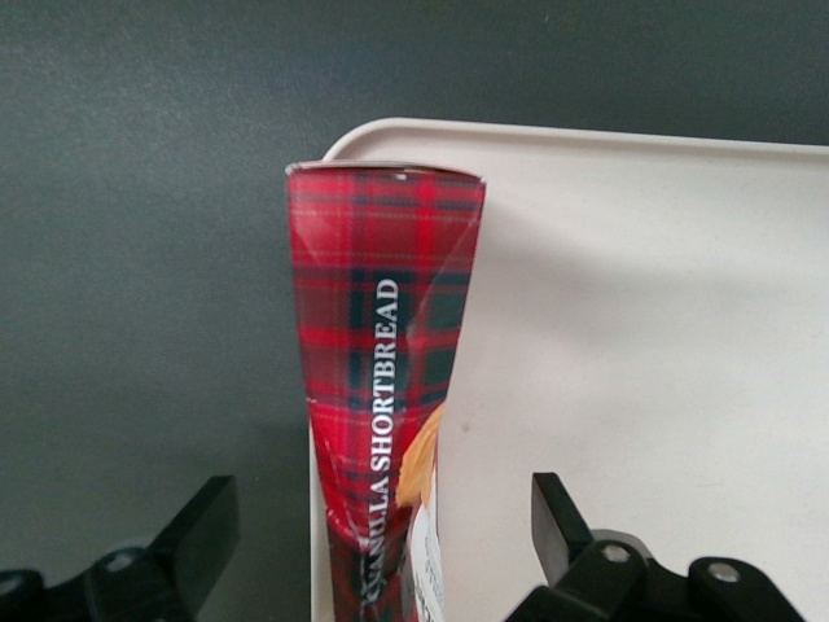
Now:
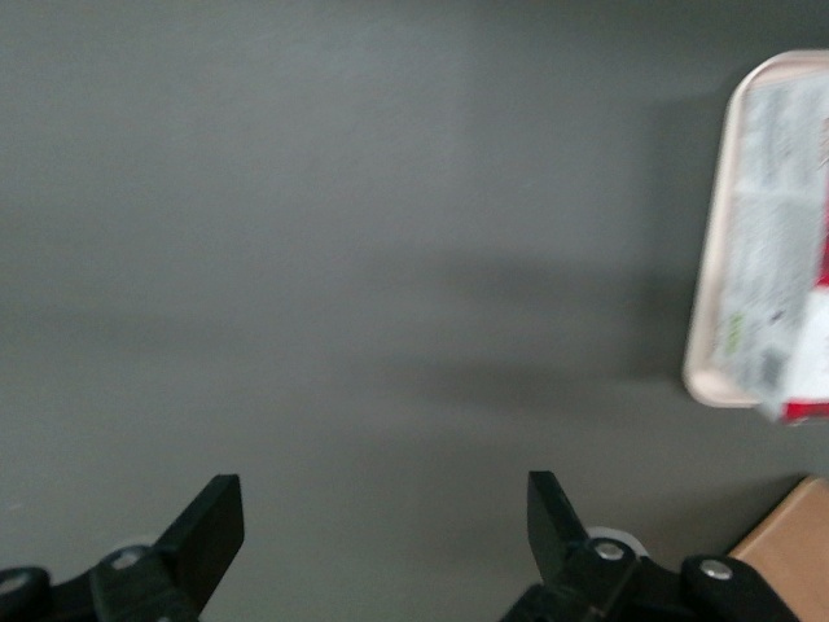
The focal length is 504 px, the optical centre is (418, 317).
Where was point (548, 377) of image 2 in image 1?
out of view
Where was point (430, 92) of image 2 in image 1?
out of view
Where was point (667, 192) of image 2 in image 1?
[244, 341]
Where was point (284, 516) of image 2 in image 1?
out of view
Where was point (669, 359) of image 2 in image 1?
[299, 605]
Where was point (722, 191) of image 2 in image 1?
hidden
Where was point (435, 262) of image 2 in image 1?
out of view
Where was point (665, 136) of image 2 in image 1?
[222, 246]
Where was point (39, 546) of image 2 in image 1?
out of view
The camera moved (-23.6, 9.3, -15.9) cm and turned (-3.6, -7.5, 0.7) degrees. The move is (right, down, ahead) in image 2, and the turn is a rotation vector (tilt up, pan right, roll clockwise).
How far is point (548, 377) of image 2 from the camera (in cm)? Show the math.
Match in image 1: out of view, so can't triangulate
Estimated depth ≈ 43.1 cm
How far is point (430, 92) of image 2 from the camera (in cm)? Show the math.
Match in image 1: out of view, so can't triangulate
Estimated depth ≈ 36.6 cm
